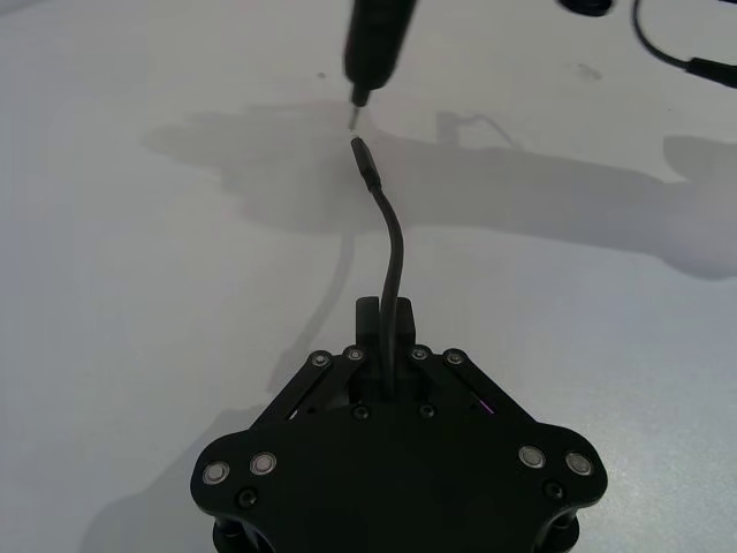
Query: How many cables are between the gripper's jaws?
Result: There is one cable between the jaws.
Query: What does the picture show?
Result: A black robot gripper holds a thin black cable over a pale surface, with its tip near a dark object with a thin metal pin.
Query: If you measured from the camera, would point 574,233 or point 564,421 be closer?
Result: Point 564,421.
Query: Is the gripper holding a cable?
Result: Yes, it is.
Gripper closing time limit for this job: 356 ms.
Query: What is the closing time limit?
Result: 356 ms
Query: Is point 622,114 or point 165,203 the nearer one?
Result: Point 165,203.
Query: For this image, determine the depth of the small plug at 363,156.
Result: 0.257 m.
